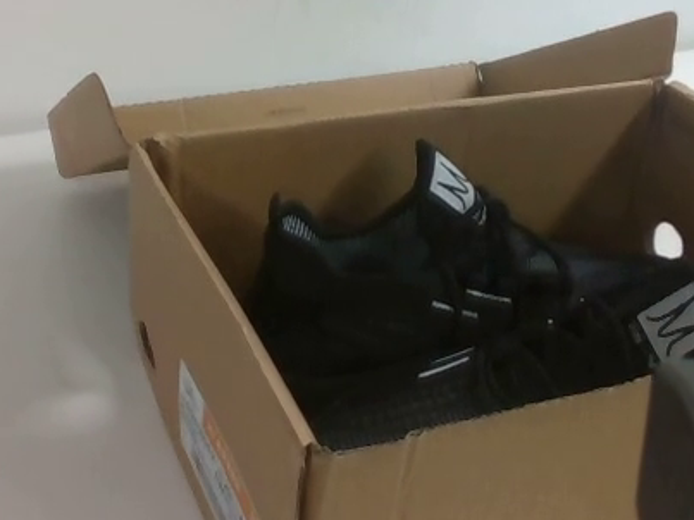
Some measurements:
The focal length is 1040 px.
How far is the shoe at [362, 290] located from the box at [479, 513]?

about 138 mm

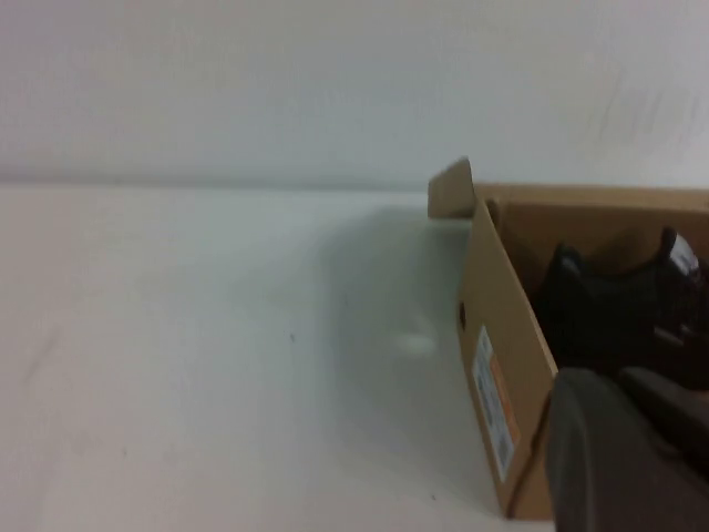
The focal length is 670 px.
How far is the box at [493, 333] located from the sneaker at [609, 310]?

about 98 mm

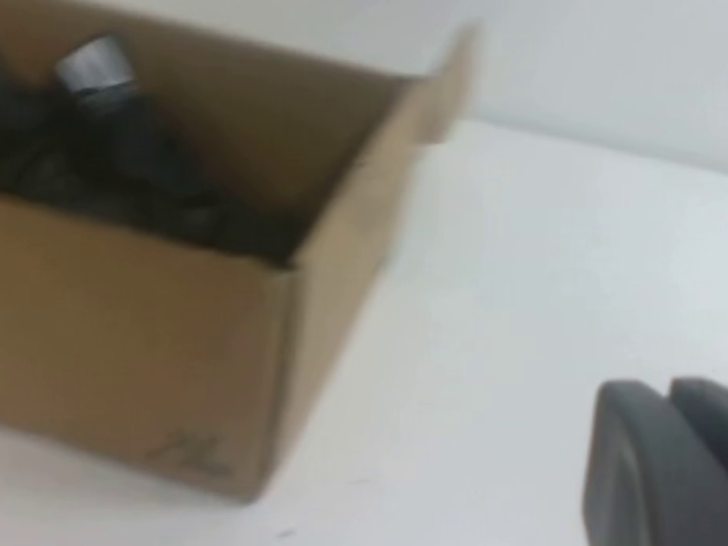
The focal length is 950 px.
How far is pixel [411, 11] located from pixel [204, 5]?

about 183 mm

